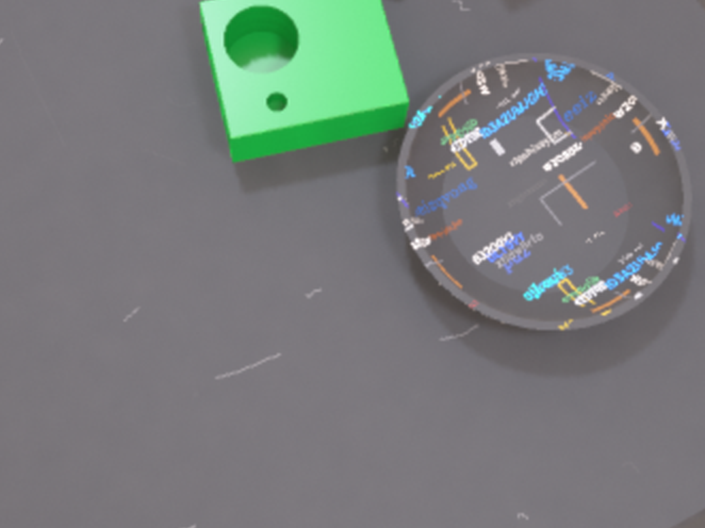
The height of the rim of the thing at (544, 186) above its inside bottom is 2 centimeters.
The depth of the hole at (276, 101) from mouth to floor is 1 centimeter.
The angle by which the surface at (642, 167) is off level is 41 degrees.
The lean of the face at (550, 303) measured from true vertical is 51 degrees.
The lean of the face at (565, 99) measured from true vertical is 48 degrees.
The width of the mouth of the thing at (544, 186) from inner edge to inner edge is 11 centimeters.
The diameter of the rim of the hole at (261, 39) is 3 centimeters.
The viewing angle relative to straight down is 17 degrees.
